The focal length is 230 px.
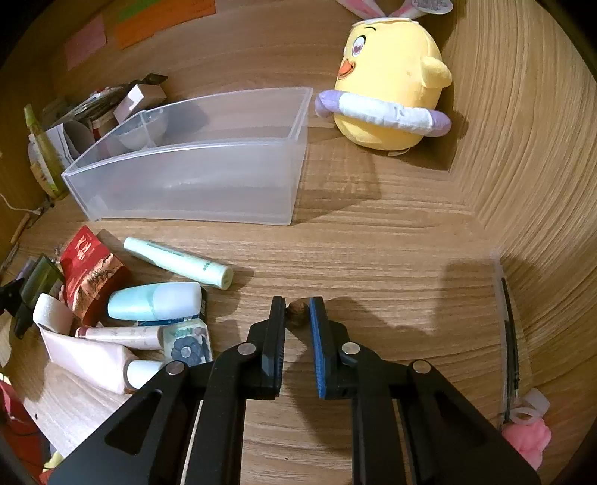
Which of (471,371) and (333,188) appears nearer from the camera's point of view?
(471,371)

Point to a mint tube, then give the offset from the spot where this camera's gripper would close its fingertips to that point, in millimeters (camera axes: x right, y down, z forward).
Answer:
(179,263), offset (-79, -25, 13)

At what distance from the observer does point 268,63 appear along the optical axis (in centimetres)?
27.3

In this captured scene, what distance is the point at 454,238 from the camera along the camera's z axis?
163mm

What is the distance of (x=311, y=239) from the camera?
0.553ft

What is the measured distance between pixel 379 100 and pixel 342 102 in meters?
0.035

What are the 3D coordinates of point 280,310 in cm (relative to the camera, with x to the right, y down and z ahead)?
(-0.6, 2.9, 10.1)

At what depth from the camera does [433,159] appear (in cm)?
24.9

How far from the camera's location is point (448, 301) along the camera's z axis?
128 millimetres

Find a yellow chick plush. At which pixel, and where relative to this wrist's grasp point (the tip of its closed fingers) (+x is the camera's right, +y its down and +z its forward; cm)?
(388, 93), offset (8.7, -17.9, 3.7)

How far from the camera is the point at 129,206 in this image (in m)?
0.182

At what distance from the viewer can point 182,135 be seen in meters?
0.275

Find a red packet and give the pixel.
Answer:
[90, 272]

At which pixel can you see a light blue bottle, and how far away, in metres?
(157, 301), 0.115 metres

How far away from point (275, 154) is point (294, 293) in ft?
0.278

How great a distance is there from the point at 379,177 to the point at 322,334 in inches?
7.46

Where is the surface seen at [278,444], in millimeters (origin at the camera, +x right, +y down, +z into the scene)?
(-8, 98, 83)

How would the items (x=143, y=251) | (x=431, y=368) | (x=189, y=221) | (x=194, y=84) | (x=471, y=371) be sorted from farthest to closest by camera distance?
(x=194, y=84) → (x=189, y=221) → (x=143, y=251) → (x=471, y=371) → (x=431, y=368)

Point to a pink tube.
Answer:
(90, 360)

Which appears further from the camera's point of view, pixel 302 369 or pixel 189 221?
pixel 189 221

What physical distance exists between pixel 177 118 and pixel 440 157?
0.359m

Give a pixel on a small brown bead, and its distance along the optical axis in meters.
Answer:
(297, 310), 0.123 meters

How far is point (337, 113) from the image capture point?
0.662 feet
